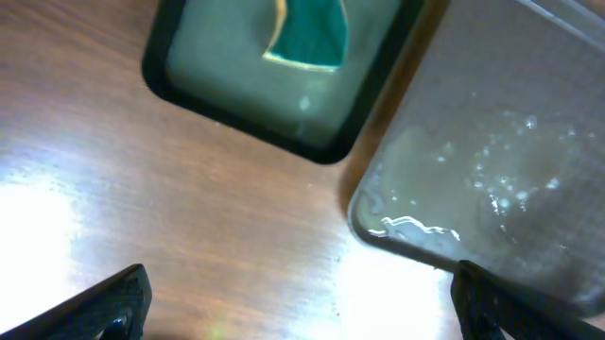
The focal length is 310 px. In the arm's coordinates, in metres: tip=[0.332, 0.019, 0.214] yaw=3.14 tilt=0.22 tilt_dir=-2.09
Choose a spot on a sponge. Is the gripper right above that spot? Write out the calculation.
Sponge: pixel (309, 41)
Where the gripper would land: (278, 148)
Offset right in the picture: about 0.026 m
Offset up in the picture: about 0.094 m
Picture right, in the arm's axes = (cos(yaw), sin(yaw)) = (cos(3.14), sin(3.14)) = (-1.000, 0.002)
Picture up, in the arm's axes = (-sin(yaw), cos(yaw)) = (-0.002, -1.000)
Move = offset right * picture right + offset up * picture up = 0.026 * (-1.000, 0.002) + 0.094 * (-0.002, -1.000) = (-0.026, -0.094) m
Goal = tip + move = (0.332, 0.019) + (-0.026, -0.094) = (0.306, -0.075) m
Distance to move = sqrt((-0.026)^2 + (-0.094)^2) = 0.098 m
Lined up (within 0.02 m)? 0.098 >= 0.02, so no
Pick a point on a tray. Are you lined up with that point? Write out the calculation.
Tray: pixel (303, 109)
Where the gripper would land: (278, 148)
Offset right in the picture: about 0.026 m
Offset up in the picture: about 0.037 m
Picture right, in the arm's axes = (cos(yaw), sin(yaw)) = (cos(3.14), sin(3.14)) = (-1.000, 0.002)
Picture up, in the arm's axes = (-sin(yaw), cos(yaw)) = (-0.002, -1.000)
Move = offset right * picture right + offset up * picture up = 0.026 * (-1.000, 0.002) + 0.037 * (-0.002, -1.000) = (-0.026, -0.037) m
Goal = tip + move = (0.332, 0.019) + (-0.026, -0.037) = (0.306, -0.018) m
Distance to move = sqrt((-0.026)^2 + (-0.037)^2) = 0.045 m
Lined up (within 0.02 m)? 0.045 >= 0.02, so no
